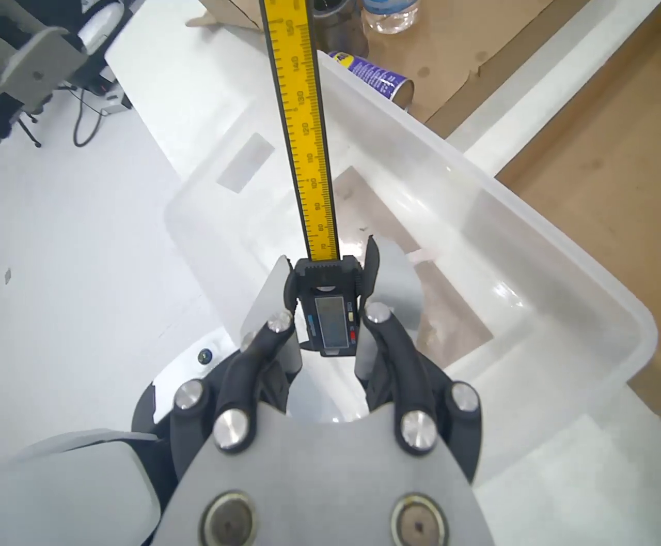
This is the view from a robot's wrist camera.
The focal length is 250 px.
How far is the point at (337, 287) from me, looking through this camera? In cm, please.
12.0
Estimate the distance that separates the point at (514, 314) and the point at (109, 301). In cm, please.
200.3
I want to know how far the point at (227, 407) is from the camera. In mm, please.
61
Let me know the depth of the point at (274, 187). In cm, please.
30.0
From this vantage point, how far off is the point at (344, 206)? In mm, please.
265
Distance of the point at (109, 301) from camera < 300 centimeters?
yes
